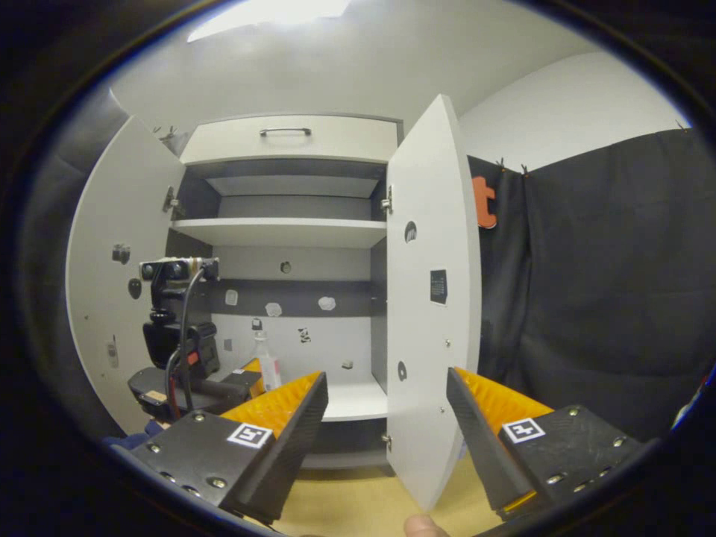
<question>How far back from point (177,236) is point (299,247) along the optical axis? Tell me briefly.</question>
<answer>Looks like 26.8 centimeters.</answer>
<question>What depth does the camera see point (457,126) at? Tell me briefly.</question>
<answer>Estimated at 22.1 centimeters.</answer>
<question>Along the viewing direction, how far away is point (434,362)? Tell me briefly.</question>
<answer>24.9 centimeters.</answer>
